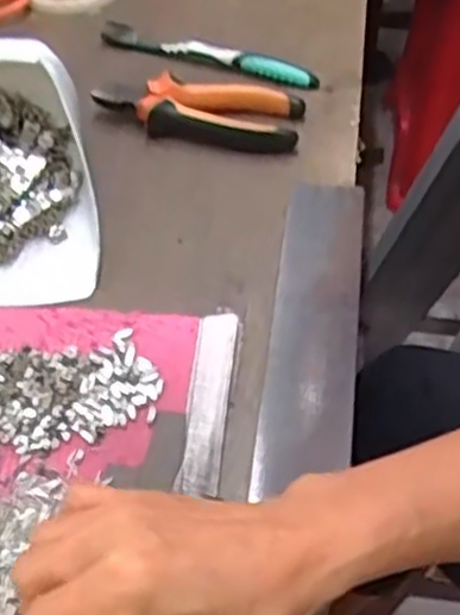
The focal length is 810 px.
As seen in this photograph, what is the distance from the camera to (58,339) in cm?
46.3

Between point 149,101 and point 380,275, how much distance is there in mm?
544

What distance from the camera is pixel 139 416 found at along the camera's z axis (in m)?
0.426

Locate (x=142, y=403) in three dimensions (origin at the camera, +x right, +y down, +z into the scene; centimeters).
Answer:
(-4.7, 5.1, 43.0)

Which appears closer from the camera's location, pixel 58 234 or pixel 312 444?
pixel 312 444

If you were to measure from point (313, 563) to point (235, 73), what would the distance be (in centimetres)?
42.6

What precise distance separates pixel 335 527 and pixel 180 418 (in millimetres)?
128

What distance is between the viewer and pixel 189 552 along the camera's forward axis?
0.997 feet

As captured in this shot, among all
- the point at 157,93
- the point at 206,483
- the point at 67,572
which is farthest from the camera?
the point at 157,93

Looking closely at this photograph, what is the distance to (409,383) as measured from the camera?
65.7 cm

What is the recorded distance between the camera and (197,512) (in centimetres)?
32.5

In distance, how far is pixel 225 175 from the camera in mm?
556

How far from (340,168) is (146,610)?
352 mm

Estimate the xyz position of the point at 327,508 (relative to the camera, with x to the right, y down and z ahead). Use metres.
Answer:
(0.039, 0.081, 0.329)

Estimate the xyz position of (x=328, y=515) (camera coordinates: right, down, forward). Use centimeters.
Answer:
(3.9, 8.3, 32.6)

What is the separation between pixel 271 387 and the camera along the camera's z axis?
0.441m

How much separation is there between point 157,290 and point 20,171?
0.121 metres

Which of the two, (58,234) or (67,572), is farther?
(58,234)

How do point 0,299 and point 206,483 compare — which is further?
point 0,299

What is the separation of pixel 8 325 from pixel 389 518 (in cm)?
25.2

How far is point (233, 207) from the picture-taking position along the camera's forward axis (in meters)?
0.539

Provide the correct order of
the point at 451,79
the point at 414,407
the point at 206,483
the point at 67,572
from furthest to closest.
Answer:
the point at 451,79 > the point at 414,407 > the point at 206,483 > the point at 67,572

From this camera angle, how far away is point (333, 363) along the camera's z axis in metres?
0.450
